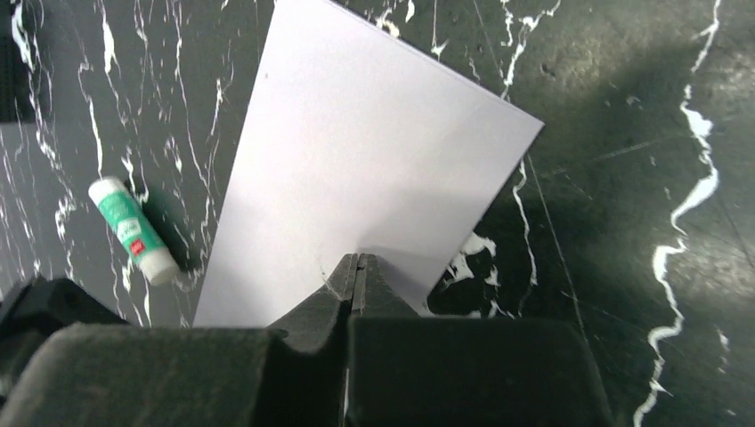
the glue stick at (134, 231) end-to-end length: 0.078m
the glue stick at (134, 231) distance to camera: 0.232m
